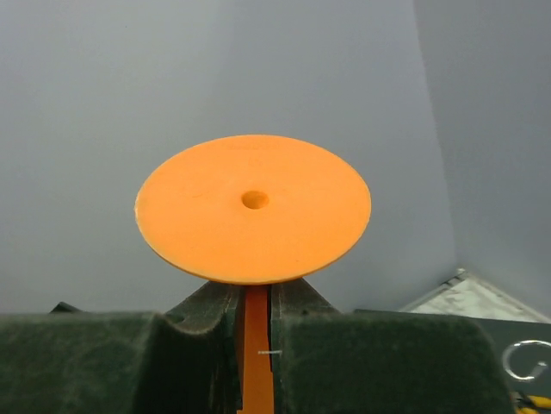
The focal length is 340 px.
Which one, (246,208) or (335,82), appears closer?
(246,208)

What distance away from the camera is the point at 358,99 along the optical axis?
0.65 m

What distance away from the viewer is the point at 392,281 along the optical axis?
822 millimetres

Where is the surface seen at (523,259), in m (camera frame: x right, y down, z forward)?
(0.492, 0.100, 0.670)

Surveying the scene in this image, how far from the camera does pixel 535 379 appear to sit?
53.7 cm

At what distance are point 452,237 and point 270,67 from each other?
0.61 m

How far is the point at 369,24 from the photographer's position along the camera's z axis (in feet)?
1.98

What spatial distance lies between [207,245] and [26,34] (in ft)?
1.81

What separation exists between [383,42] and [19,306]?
0.80 metres

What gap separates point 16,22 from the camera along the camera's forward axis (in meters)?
0.45

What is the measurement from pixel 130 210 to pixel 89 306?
19.8cm

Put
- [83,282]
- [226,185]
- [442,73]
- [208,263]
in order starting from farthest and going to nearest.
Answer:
[442,73]
[83,282]
[226,185]
[208,263]

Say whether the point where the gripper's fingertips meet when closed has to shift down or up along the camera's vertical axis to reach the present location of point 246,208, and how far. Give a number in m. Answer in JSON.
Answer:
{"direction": "up", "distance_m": 0.020}

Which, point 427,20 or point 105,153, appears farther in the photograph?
point 427,20

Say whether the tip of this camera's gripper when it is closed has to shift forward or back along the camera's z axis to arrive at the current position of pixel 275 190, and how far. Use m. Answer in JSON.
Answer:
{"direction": "back", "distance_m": 0.036}

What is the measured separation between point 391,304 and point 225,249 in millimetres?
838

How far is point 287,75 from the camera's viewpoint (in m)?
0.59

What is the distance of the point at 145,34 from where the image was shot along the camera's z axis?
0.50 meters

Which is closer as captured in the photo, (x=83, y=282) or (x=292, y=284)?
(x=292, y=284)

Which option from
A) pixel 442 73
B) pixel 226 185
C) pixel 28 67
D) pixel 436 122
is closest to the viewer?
pixel 226 185

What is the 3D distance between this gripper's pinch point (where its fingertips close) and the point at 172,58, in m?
0.48

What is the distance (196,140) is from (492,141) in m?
0.54

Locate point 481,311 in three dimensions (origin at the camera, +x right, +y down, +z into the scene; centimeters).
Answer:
(44.4, 22.3, 72.8)

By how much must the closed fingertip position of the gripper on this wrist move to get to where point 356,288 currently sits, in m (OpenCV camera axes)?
(0.191, 0.166, 0.645)

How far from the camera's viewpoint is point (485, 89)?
57.9 cm

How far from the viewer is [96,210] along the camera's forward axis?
565 mm

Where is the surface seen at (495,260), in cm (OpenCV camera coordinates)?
(48.5, 11.4, 74.5)
